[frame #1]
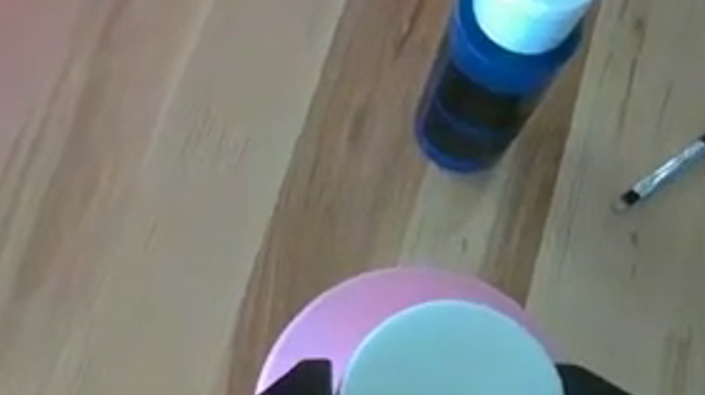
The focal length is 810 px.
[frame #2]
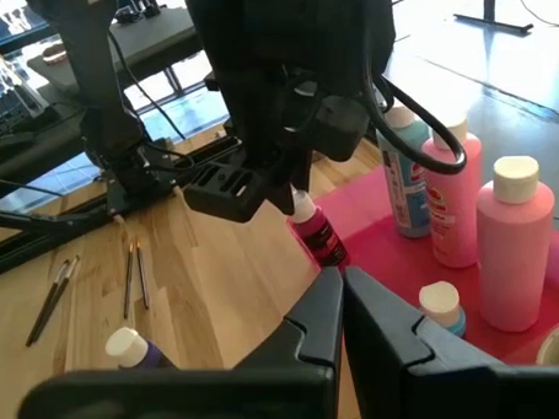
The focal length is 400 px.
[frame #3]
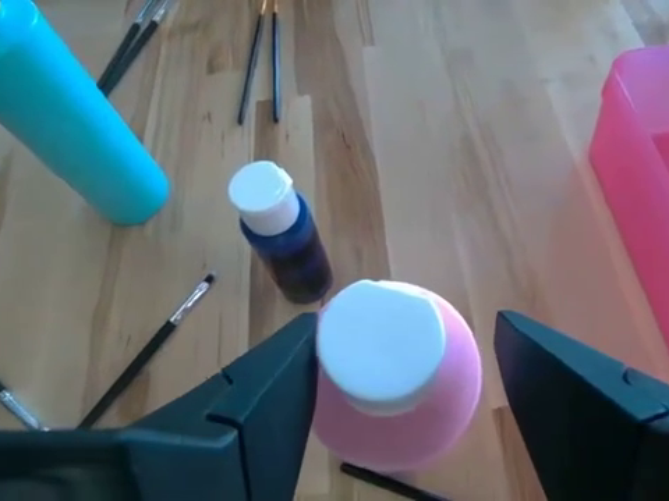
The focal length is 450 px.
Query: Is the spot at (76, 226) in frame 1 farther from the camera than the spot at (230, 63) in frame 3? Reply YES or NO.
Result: NO
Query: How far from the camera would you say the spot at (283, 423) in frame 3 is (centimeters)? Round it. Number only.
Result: 8
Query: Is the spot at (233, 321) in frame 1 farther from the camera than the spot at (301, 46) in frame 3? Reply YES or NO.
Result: NO
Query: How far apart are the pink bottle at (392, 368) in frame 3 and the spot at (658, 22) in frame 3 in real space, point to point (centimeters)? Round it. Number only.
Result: 41
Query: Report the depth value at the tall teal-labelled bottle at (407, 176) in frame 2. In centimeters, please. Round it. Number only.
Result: 39
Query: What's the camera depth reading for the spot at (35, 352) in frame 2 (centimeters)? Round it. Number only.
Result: 51
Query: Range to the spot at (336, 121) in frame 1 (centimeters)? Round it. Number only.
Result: 28
